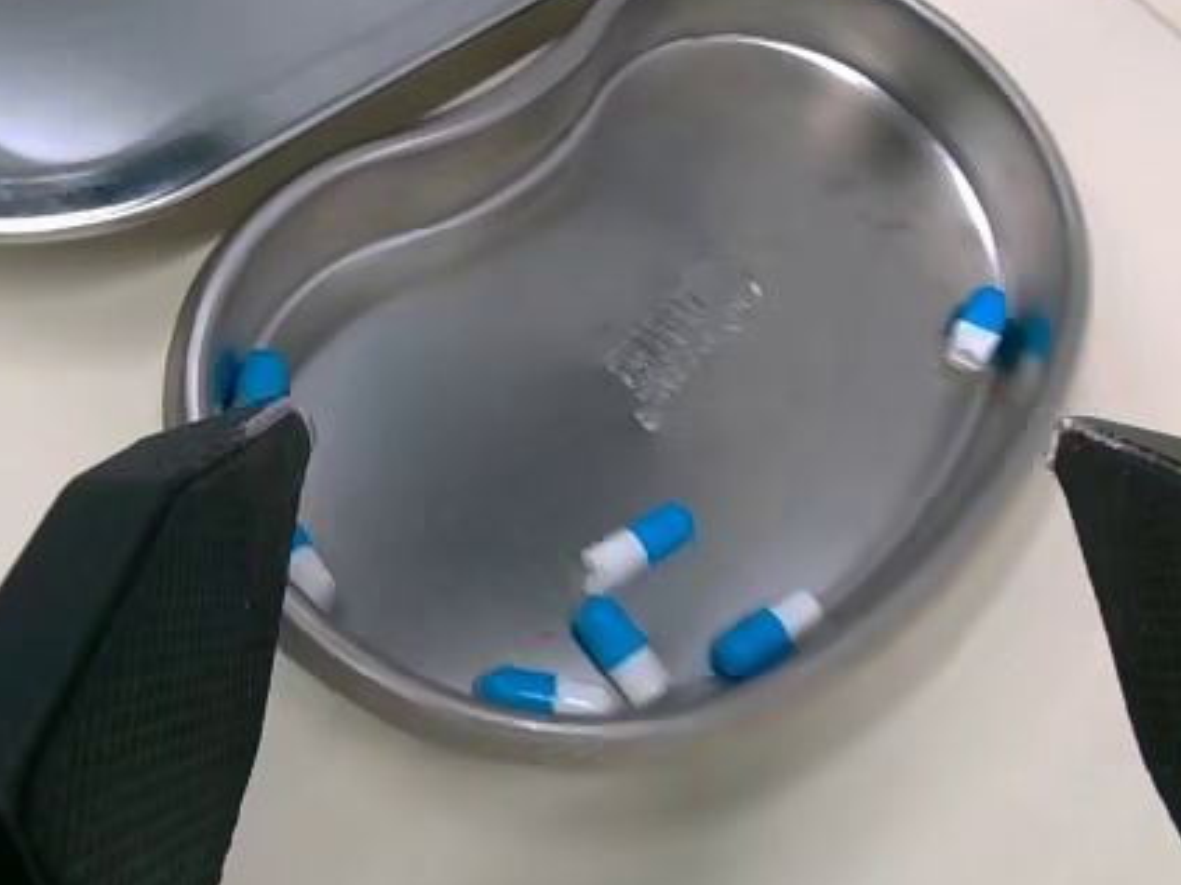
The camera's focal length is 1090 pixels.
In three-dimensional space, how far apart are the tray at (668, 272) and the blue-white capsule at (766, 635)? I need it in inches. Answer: 2.9 in.
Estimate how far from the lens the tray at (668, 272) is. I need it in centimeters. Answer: 21.3 cm.
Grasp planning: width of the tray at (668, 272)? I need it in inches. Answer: 4.5 in.
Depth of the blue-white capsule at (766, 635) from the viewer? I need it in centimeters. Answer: 17.2 cm.
